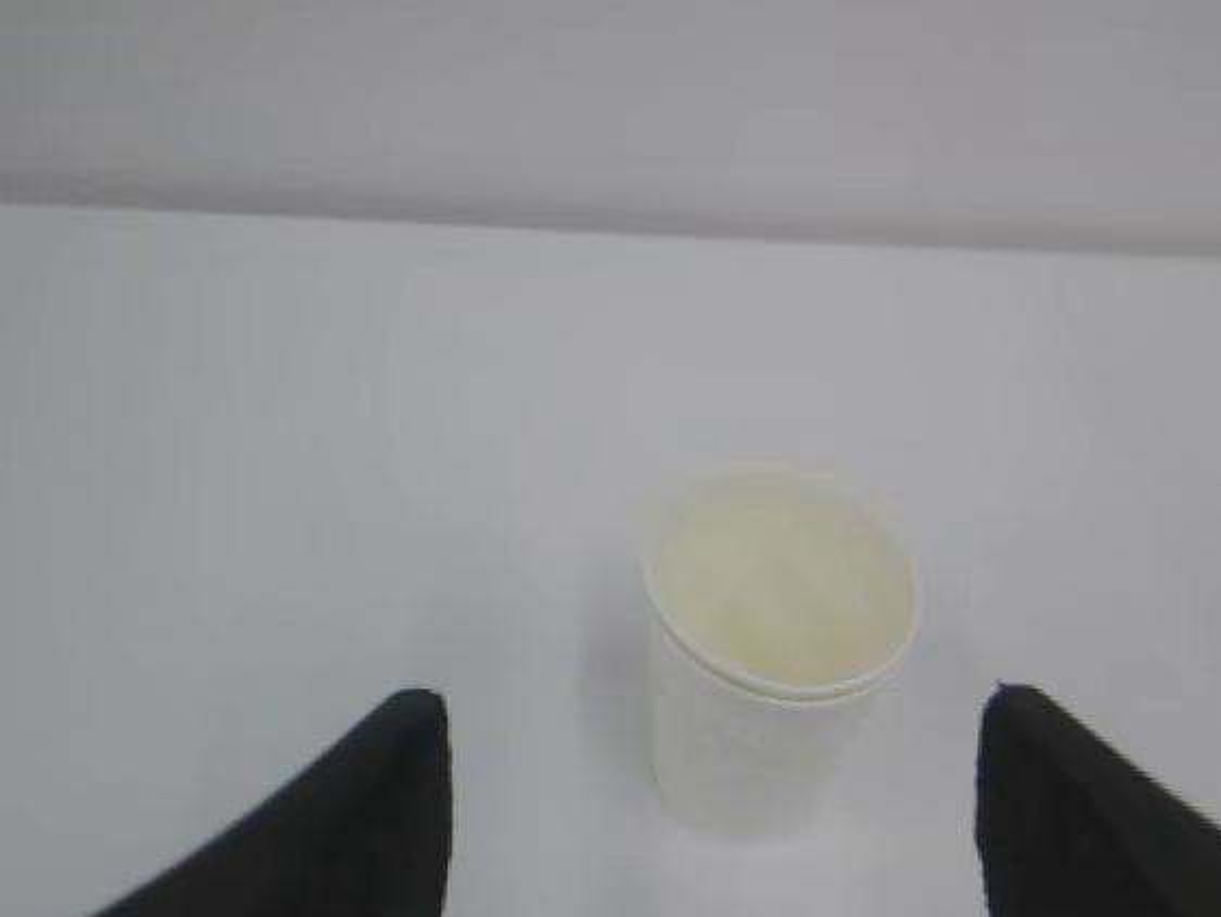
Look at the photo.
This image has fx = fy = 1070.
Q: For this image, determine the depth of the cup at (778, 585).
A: 30 centimetres
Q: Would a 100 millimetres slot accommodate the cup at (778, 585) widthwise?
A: Yes
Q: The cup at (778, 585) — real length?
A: 10 centimetres
